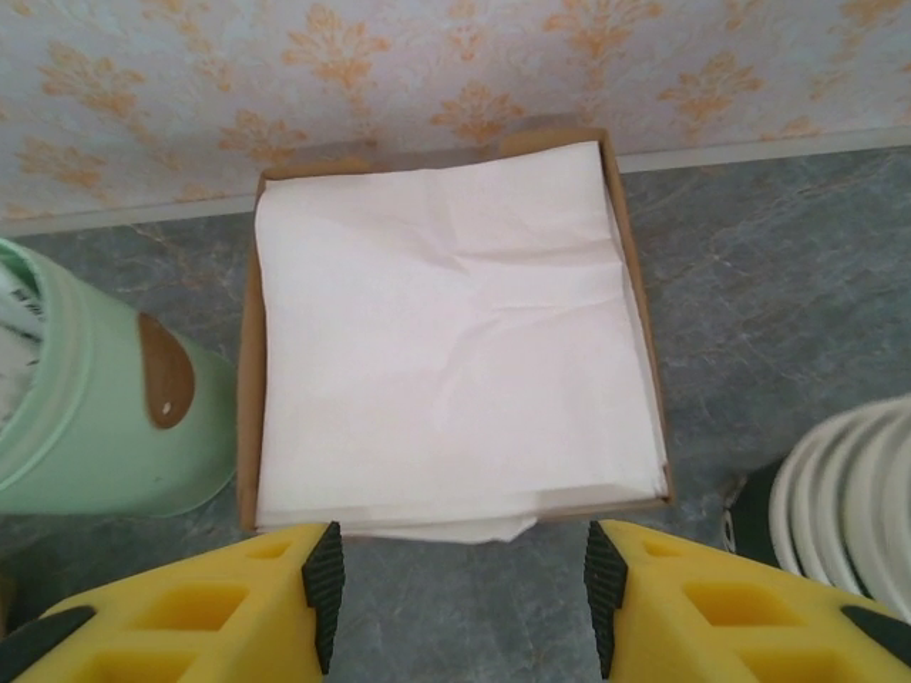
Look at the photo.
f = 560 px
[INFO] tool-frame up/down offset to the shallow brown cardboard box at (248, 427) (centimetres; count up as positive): -9.5
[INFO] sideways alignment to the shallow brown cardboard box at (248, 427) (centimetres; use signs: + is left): +11.0
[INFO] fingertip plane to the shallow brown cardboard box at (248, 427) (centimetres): 16.9
